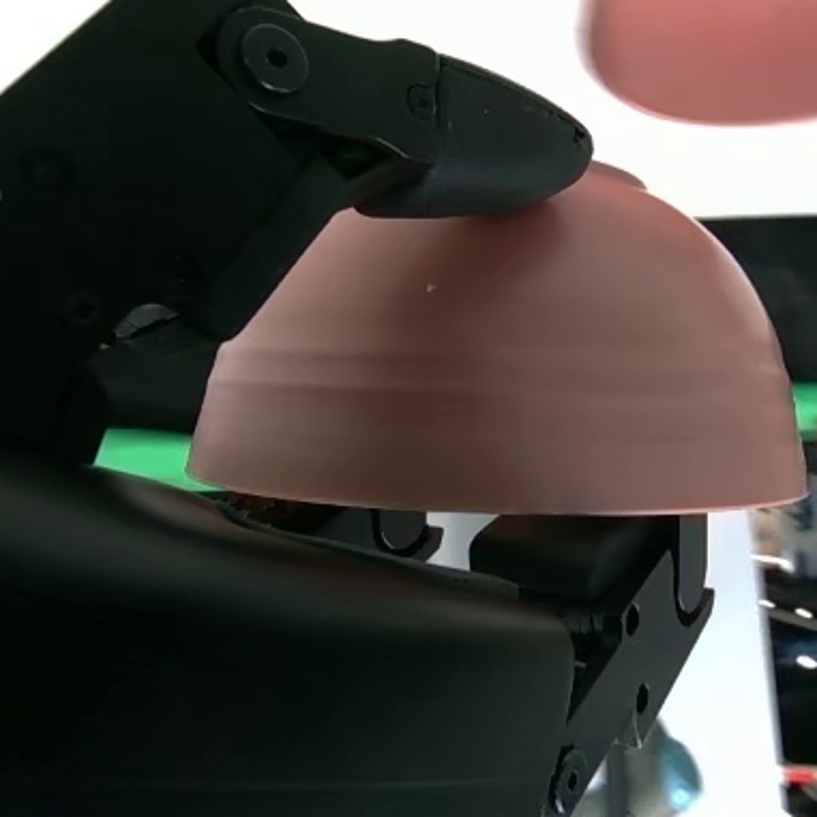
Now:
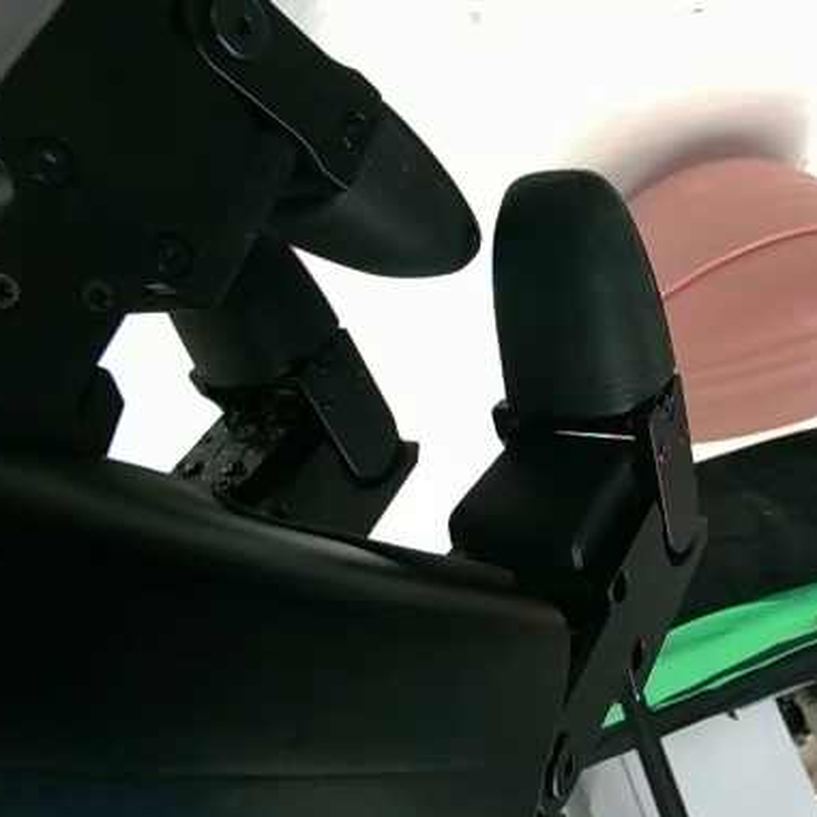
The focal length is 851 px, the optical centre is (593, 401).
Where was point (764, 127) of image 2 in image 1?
out of view
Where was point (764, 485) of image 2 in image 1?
[802, 266]
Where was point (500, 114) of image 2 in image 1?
out of view
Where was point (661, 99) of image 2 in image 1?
out of view
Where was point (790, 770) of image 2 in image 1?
[737, 537]
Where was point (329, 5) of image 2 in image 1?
out of view
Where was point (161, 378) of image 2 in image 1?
out of view
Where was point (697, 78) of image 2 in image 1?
out of view
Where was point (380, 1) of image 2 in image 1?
out of view
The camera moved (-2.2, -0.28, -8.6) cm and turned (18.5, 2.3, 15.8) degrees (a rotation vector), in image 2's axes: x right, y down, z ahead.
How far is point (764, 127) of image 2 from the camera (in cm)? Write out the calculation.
In image 1: out of view, so can't triangulate
Depth by eye ~ 32.6 cm
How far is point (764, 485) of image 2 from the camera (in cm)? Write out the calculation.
In image 1: (802, 266)
Lens distortion: small
With the camera's turn undone = (802, 266) rotated by (-18.5, -2.3, -15.8) degrees = (758, 493)
Shift in y = 493 - 485 = 8 px, too small to triangulate
Depth by eye ~ 80.7 cm
